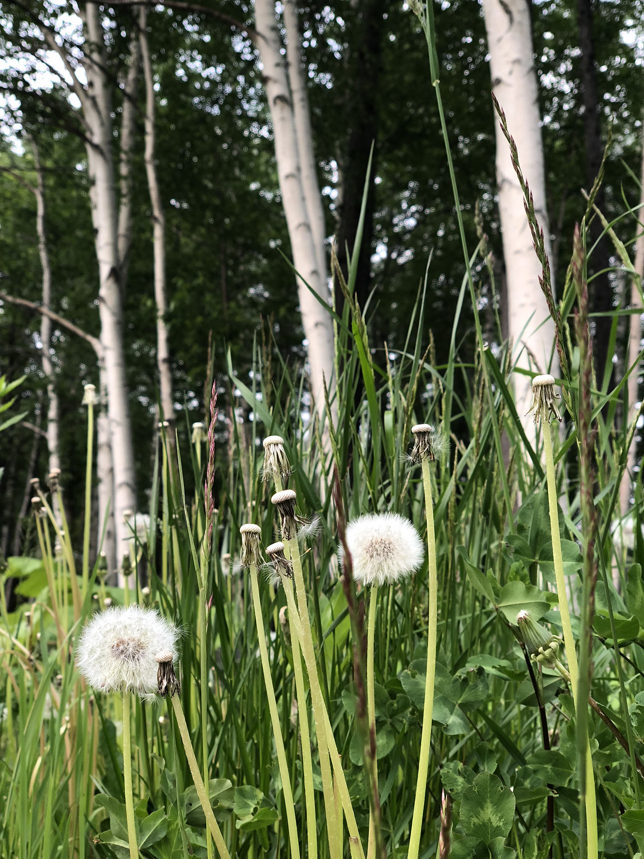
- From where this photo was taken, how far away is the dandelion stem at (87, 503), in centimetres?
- 67.5 centimetres
